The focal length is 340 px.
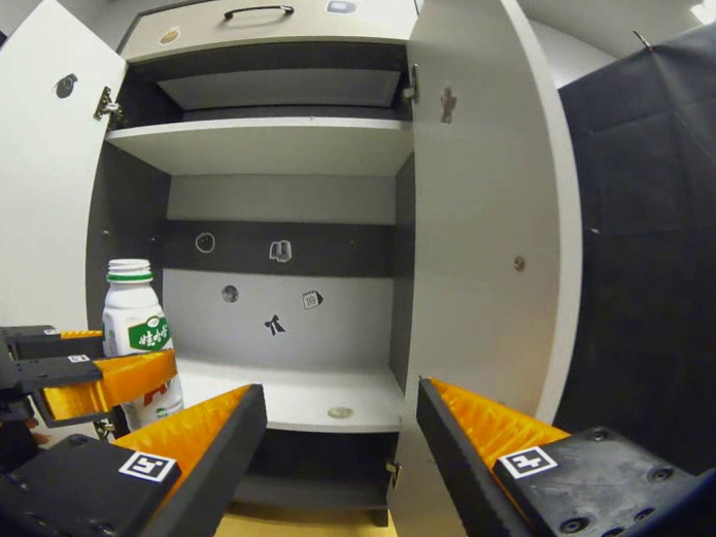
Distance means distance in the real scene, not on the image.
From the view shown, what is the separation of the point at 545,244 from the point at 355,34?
0.42 metres

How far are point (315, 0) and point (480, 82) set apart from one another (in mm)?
385

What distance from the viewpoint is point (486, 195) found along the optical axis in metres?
0.21

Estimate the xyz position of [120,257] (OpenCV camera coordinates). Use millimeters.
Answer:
(-405, -11, 454)

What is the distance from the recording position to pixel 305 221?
0.62 m

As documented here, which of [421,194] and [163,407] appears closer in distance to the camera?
[163,407]

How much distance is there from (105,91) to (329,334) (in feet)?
2.09

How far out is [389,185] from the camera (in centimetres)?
63.5

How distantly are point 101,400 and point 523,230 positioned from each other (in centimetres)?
28.9

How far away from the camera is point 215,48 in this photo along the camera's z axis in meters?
0.35

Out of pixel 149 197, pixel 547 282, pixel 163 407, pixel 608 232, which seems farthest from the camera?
pixel 608 232

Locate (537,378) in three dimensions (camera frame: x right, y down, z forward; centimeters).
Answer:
(9.5, 6.8, 14.6)

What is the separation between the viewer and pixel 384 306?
64.0 cm

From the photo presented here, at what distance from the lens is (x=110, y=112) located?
342mm

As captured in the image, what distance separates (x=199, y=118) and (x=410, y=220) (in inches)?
21.51

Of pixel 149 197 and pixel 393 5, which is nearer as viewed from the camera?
pixel 393 5

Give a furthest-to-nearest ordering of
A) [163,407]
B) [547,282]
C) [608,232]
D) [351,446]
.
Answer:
[608,232], [351,446], [163,407], [547,282]

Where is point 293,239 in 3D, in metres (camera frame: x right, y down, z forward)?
(-0.125, -0.062, 0.622)

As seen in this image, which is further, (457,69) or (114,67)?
(114,67)

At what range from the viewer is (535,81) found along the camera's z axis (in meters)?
0.13

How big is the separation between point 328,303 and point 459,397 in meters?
0.51

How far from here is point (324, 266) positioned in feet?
2.06

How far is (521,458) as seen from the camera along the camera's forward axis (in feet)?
0.23
